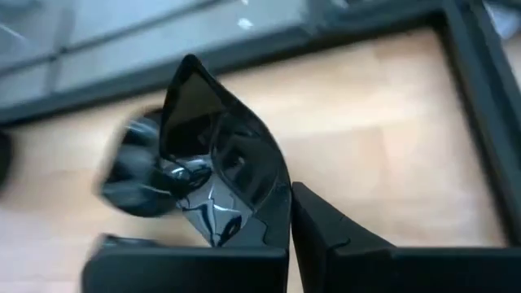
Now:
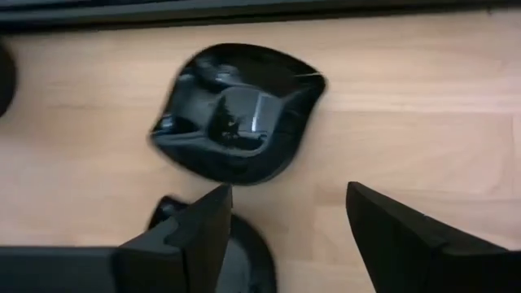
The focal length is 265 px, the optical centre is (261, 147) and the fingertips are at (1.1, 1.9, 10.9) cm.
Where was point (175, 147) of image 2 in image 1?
[115, 195]
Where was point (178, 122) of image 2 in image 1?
[114, 173]
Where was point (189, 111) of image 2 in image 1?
[126, 165]
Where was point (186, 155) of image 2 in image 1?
[126, 200]
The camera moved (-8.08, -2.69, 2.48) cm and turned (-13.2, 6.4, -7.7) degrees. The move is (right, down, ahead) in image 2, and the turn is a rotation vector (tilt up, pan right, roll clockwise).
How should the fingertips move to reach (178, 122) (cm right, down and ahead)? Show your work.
Match in image 1: (114, 173)
Lens distortion: small
Without the rotation = (114, 173) rotated by (13.2, -6.4, 7.7) degrees = (72, 88)
Disparity in x = 72 - 178 = -106 px
Pixels from centre = 72 - 261 = -189 px
Depth = (focal length · move right - pixels from centre · move ahead) / disparity = (265 · (-8.08) - (-189) · 2.48) / (-106) = (-2141.2 - (-468.72)) / (-106) = -1672.48 / (-106) = 15.8 cm
Right of the camera = (x - centre x) · depth / focal length = (178 - 261) · 15.8 / 265 = -4.9 cm
Down from the camera = (y - centre y) · depth / focal length = (122 - 147) · 15.8 / 265 = -1.5 cm
Offset = (right, down, depth) - fingertips = (-4.9, -1.5, 15.8) - (1.1, 1.9, 10.9) = (-6.0, -3.4, 4.9) cm
Would the fingertips close on that exact spot? no
